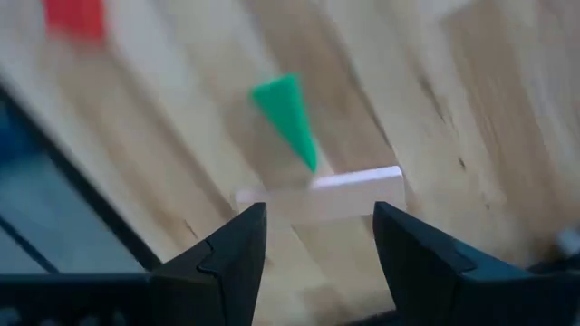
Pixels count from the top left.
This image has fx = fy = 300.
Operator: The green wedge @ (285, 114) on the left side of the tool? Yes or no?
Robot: Yes.
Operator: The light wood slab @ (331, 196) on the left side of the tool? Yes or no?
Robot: No.
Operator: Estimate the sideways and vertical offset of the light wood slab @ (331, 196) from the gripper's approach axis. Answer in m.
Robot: Right by 0.016 metres, down by 0.047 metres.
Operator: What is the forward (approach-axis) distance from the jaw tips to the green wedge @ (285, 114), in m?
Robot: Approx. 0.087 metres.
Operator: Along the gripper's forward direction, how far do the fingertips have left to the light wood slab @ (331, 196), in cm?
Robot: Approx. 10.8 centimetres.
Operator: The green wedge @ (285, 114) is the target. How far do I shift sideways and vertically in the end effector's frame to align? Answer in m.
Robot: Left by 0.017 metres, up by 0.020 metres.
